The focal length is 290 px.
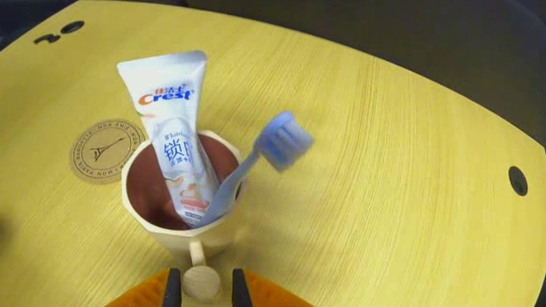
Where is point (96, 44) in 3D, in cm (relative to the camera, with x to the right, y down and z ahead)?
(-28.9, -21.5, 38.2)

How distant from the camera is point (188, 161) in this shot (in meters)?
0.15

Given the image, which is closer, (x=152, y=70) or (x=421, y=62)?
(x=152, y=70)

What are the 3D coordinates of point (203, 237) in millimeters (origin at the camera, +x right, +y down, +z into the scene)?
(-37, 54, 149)

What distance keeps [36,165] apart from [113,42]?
272 mm

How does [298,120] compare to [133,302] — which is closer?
[133,302]

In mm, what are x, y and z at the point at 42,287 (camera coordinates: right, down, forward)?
(-195, 142, 165)

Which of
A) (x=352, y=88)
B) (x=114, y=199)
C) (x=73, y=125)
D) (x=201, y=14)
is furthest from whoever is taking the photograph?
(x=201, y=14)

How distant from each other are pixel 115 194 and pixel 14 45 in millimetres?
551

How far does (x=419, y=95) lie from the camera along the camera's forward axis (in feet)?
1.17

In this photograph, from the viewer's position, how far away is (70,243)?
0.20m

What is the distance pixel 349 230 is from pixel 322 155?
88mm

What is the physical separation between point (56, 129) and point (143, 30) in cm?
25.4

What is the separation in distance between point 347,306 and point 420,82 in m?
0.35

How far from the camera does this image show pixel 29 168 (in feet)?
0.77

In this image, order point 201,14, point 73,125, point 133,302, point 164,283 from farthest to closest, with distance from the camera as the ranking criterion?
point 201,14 → point 73,125 → point 164,283 → point 133,302

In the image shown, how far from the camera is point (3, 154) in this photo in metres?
0.24

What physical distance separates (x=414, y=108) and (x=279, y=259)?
27.2 cm

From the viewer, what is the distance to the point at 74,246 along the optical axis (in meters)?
0.20

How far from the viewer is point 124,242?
208 millimetres

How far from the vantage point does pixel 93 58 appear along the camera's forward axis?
0.36 m

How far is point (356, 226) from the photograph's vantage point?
240 millimetres

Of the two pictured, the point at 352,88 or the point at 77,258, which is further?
the point at 352,88
